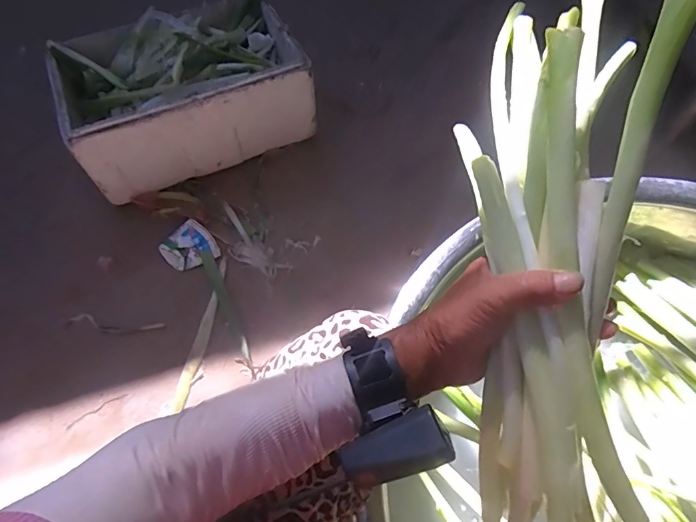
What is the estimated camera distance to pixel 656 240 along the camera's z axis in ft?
2.31

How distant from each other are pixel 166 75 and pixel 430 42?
89.6 centimetres

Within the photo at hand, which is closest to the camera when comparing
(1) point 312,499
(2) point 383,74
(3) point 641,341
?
(1) point 312,499

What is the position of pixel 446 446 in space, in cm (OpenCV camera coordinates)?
(6.1, 11.6, 27.5)

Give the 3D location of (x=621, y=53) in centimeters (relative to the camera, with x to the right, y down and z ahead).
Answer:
(20.9, -15.9, 33.8)

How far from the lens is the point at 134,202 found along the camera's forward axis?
0.97 meters

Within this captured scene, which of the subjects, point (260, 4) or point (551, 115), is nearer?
point (551, 115)

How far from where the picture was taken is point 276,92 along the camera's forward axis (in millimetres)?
911

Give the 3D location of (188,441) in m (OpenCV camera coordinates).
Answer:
(-0.102, 0.116, 0.280)

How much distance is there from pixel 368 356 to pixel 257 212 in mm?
690

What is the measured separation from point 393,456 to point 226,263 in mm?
651

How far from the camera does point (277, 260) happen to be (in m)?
0.85

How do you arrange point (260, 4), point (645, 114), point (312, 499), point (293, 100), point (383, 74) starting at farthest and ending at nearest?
point (383, 74) > point (260, 4) > point (293, 100) > point (312, 499) > point (645, 114)

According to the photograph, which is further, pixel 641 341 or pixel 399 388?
pixel 641 341

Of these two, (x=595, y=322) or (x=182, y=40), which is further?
(x=182, y=40)

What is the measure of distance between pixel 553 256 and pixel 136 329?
0.71 metres

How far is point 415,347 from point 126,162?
82.3 centimetres

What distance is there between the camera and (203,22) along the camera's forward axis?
1.10 m

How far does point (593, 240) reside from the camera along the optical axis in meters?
0.30

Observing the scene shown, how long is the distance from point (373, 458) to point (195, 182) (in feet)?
2.84

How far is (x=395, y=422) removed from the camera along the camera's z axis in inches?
11.38

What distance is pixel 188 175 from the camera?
0.99 metres

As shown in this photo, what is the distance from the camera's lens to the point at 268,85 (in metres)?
0.89
